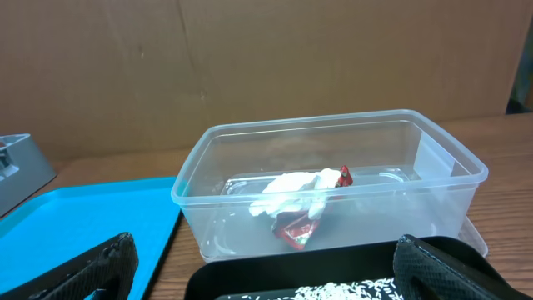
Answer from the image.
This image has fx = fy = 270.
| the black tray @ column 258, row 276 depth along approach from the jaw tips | 12.5 cm |
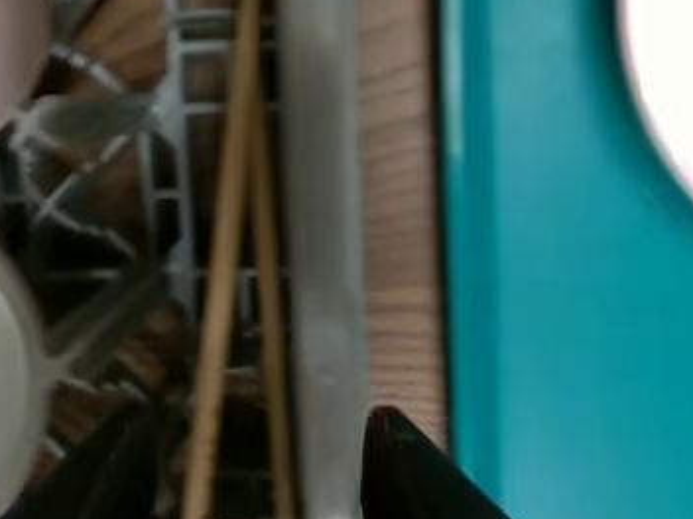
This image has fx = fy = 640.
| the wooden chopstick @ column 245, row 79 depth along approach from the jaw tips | 12.6 cm |
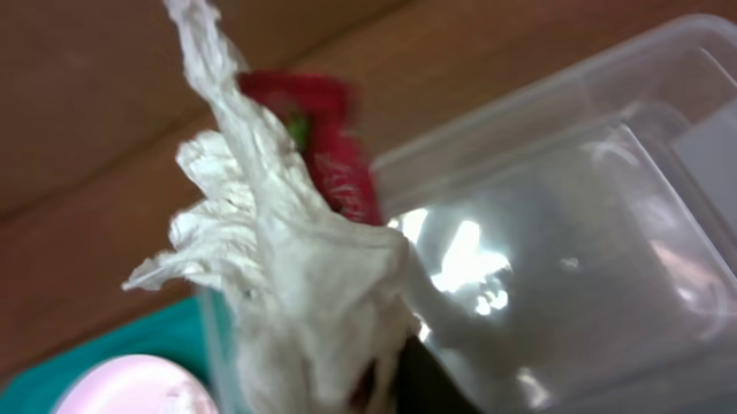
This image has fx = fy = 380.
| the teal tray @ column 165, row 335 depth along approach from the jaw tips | 18.1 cm |
